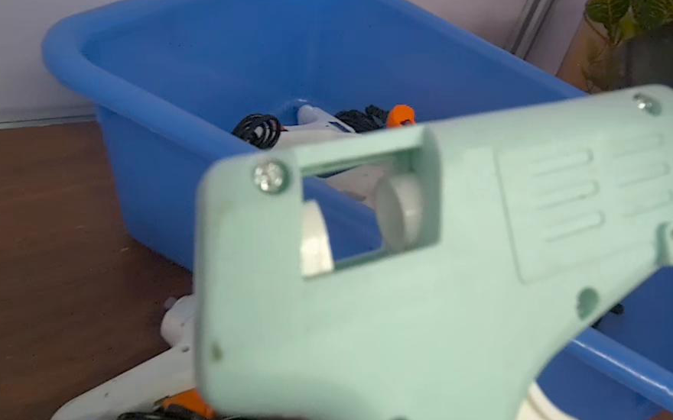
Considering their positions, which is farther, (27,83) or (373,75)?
(373,75)

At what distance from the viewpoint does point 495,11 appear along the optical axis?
68.3 cm

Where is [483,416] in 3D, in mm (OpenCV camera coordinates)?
(21, 27, 69)

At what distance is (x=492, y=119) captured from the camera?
7.7cm

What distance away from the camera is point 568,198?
3.01 inches

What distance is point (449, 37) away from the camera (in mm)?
475

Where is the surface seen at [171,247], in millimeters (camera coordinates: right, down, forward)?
(-102, 24, 344)

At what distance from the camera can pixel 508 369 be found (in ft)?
0.233

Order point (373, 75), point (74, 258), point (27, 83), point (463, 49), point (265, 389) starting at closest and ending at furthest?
point (265, 389), point (74, 258), point (27, 83), point (463, 49), point (373, 75)

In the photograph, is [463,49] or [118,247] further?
[463,49]

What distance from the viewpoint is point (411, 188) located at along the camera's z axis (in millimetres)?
77

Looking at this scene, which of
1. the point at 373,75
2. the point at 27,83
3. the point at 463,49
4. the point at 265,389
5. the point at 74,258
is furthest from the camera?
the point at 373,75

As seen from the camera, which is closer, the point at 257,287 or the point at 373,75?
the point at 257,287

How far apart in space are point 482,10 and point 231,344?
0.688 meters

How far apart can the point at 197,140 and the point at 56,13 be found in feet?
0.756

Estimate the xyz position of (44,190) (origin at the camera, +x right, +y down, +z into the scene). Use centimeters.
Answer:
(-19.5, -1.1, 38.4)

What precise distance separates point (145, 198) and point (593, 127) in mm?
288

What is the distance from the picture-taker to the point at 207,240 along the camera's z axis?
6.7 cm

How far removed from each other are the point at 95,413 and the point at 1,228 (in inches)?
6.35

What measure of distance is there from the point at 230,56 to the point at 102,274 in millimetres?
180

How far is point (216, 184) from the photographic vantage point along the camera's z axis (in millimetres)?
69

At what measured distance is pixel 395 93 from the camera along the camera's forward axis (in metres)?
0.520

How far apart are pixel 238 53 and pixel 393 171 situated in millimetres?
373
